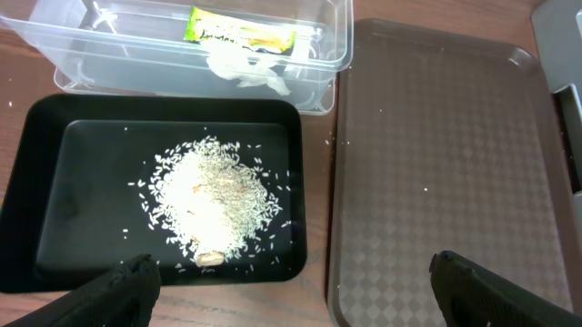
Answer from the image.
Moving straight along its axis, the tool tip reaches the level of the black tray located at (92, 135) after 234 mm.
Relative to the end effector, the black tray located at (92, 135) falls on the left.
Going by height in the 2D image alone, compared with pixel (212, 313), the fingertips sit higher.
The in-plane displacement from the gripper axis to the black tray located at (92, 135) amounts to 223 mm to the left and 43 mm down.
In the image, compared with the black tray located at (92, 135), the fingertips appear lower.
